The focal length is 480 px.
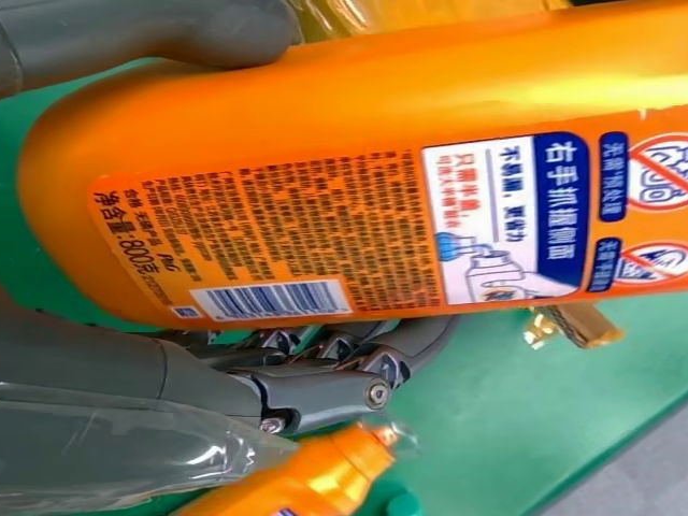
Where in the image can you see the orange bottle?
[397, 205]

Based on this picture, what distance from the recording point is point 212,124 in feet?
0.29

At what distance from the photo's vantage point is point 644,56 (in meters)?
0.08

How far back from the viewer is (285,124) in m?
0.09

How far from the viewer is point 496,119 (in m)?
0.08

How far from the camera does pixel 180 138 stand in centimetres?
8.9

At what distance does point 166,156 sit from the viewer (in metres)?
0.09

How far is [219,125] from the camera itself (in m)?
0.09
